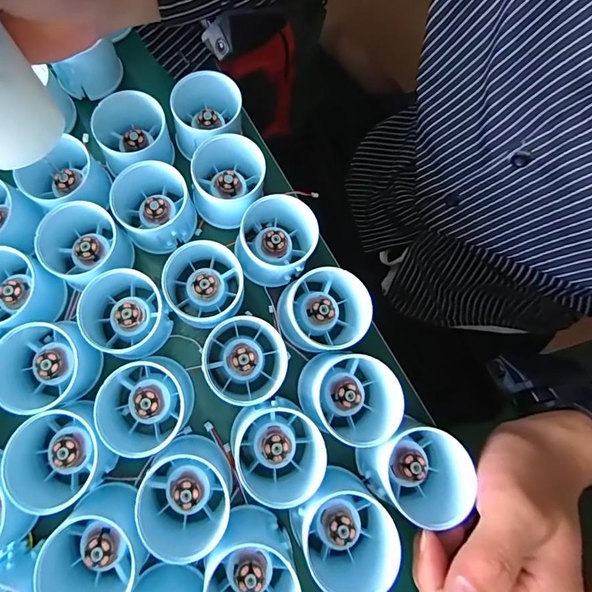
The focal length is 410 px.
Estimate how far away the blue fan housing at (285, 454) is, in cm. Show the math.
Edge pixels: (278, 399), (279, 510)
Actual size: about 6.9 cm
Size in the image = sqrt((279 - 278)^2 + (510 - 399)^2) = 111 px
Depth = focal length * actual size / size in the image = 410 * 6.9 / 111 = 25.5 cm
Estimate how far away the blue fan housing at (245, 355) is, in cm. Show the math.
Edge pixels: (244, 315), (244, 407)
Actual size: about 6.0 cm
Size in the image = 407 - 315 = 92 px
Depth = focal length * actual size / size in the image = 410 * 6.0 / 92 = 26.7 cm
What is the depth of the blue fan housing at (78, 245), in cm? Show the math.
Edge pixels: (40, 262), (117, 226)
Actual size: about 6.0 cm
Size in the image = sqrt((117 - 40)^2 + (262 - 226)^2) = 85 px
Depth = focal length * actual size / size in the image = 410 * 6.0 / 85 = 28.9 cm
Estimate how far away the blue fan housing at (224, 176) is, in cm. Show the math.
Edge pixels: (228, 133), (228, 230)
Actual size: about 7.1 cm
Size in the image = 230 - 133 = 97 px
Depth = focal length * actual size / size in the image = 410 * 7.1 / 97 = 30.0 cm
